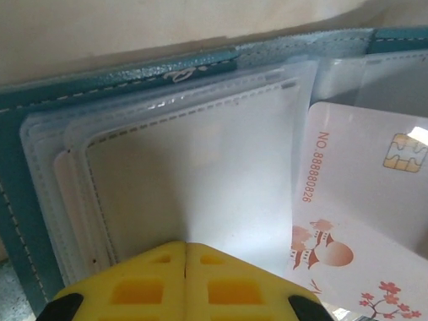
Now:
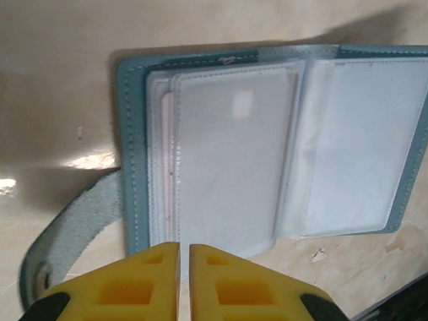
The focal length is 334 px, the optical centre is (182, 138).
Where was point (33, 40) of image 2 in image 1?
out of view
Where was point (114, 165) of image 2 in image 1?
[3, 250]
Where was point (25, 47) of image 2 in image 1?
out of view
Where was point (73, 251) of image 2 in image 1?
out of view
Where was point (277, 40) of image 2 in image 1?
[271, 27]
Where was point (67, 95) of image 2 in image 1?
out of view
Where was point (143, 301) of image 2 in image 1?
on the gripper
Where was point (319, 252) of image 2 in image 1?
hidden
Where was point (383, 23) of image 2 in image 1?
out of view
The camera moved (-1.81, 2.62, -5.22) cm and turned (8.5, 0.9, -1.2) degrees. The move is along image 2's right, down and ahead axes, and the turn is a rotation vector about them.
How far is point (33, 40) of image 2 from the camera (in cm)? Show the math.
Match in image 1: out of view, so can't triangulate
Depth by eye: about 9.6 cm
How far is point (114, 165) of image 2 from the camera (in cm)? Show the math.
Match in image 1: (3, 250)
Lens distortion: small
With the camera's turn undone = (3, 250) rotated by (-8.5, -0.9, 1.2) degrees = (-19, 306)
Parallax in y = 306 - 165 = 141 px
Pixels from centre = 306 - 138 = 168 px
Depth = (focal length * move down - pixels from centre * move ahead) / parallax = (334 * 2.62 - 168 * (-5.22)) / 141 = (875.08 - (-876.96)) / 141 = 1752.04 / 141 = 12.4 cm
